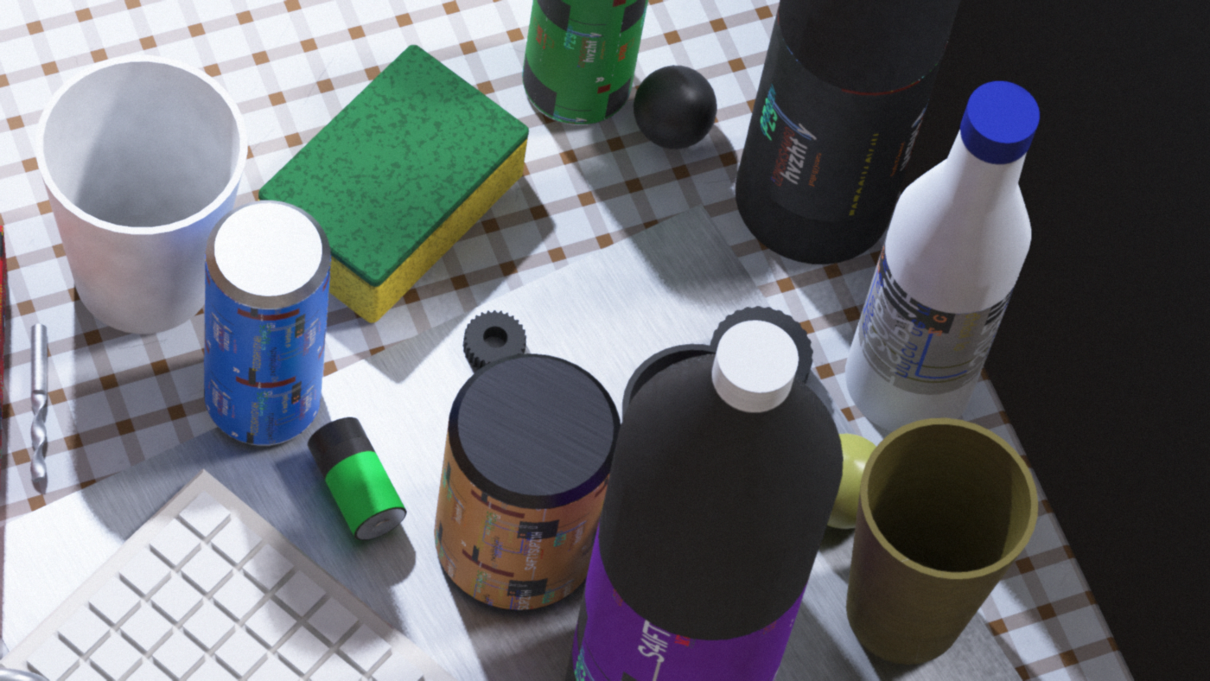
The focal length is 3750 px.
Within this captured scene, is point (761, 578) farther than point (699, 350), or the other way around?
point (699, 350)

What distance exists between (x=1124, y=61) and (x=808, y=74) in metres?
0.524

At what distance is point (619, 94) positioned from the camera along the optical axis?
69.95 inches

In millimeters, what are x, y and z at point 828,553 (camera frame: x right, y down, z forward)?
(101, 96, 1693)

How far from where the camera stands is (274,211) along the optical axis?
159.6 cm

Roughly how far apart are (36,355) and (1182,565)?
0.825 metres

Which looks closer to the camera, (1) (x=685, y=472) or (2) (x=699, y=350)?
(1) (x=685, y=472)

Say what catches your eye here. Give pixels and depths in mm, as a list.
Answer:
- ball (675, 107): 1758 mm

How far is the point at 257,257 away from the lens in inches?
62.38

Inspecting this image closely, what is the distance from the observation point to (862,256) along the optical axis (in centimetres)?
177.2

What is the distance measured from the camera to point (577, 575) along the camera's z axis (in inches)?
65.14

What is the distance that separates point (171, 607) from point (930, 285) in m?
0.357

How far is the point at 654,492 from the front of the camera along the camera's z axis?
4.682 feet

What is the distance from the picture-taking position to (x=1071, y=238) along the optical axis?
2268 millimetres

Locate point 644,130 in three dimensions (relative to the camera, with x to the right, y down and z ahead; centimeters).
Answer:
(1.9, -9.9, 177.2)

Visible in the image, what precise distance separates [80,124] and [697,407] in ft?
1.290

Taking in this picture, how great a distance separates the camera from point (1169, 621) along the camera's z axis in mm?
2288
